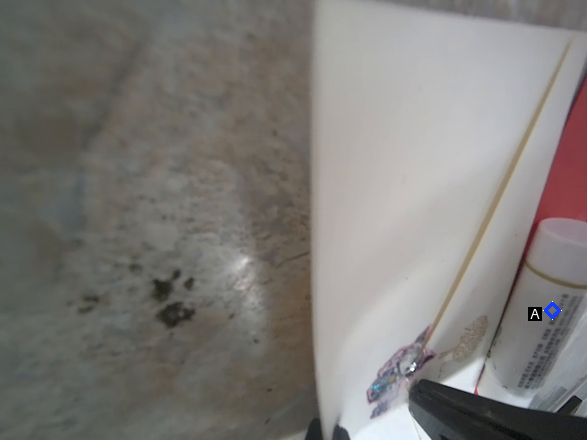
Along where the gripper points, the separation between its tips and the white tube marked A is 4 centimetres.
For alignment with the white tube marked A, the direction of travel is right.
